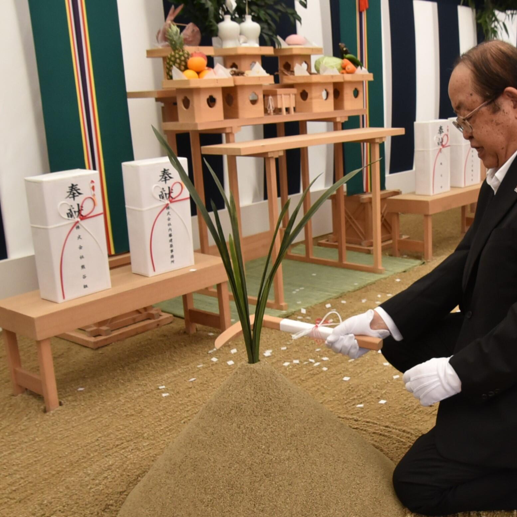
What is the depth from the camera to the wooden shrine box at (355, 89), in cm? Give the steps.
Opposite edges: (335, 77), (373, 77)
Real span parallel to the image plane ≈ 19.3 cm
Apparent span = 373 - 335 = 38 px
Focal length ≈ 760 px
Distance = focal length * real span / apparent span = 760 * 19.3 / 38 = 386.0 cm
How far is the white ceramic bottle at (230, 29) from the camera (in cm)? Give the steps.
Opposite edges: (228, 14), (228, 47)
Real span parallel to the image plane ≈ 14.5 cm
Apparent span = 47 - 14 = 33 px
Distance = focal length * real span / apparent span = 760 * 14.5 / 33 = 333.9 cm
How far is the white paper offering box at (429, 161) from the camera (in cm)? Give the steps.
Opposite edges: (432, 119), (432, 194)
Real span parallel to the image plane ≈ 39.6 cm
Apparent span = 194 - 119 = 75 px
Distance = focal length * real span / apparent span = 760 * 39.6 / 75 = 401.3 cm
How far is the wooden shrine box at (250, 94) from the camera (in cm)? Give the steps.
Opposite edges: (224, 117), (272, 76)
Real span parallel to the image plane ≈ 27.3 cm
Apparent span = sqrt((272 - 224)^2 + (117 - 76)^2) = 63 px
Distance = focal length * real span / apparent span = 760 * 27.3 / 63 = 329.3 cm
